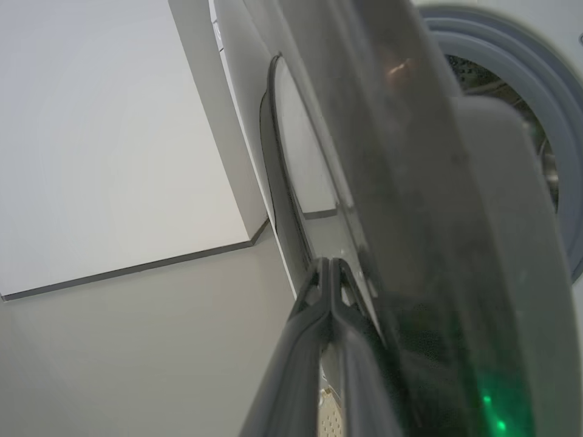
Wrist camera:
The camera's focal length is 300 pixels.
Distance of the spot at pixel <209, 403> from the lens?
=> It's about 69.5 centimetres away.
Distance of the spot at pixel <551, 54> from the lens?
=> It's about 16.8 centimetres away.
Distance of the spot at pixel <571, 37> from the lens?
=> It's about 15.7 centimetres away.
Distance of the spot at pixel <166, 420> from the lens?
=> It's about 68.5 centimetres away.
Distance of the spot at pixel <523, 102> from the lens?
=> It's about 19.2 centimetres away.
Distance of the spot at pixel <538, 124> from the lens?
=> It's about 18.8 centimetres away.
